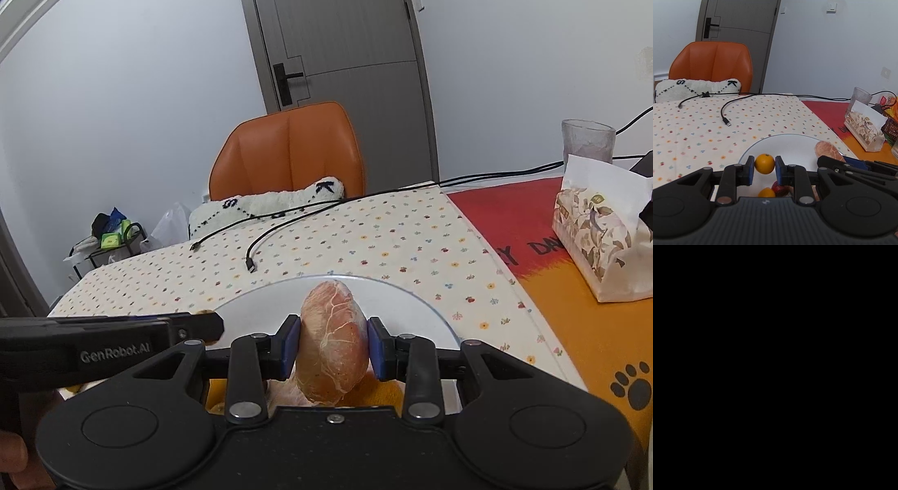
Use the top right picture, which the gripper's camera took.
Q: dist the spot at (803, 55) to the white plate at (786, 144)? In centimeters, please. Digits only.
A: 108.9
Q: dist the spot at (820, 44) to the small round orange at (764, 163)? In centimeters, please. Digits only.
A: 107.4
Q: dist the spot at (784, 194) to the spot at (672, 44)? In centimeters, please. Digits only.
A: 160.6
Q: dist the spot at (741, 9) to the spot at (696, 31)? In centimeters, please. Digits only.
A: 52.5
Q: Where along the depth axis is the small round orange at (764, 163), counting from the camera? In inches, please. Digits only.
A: 5.8
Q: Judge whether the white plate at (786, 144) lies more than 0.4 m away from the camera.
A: nope
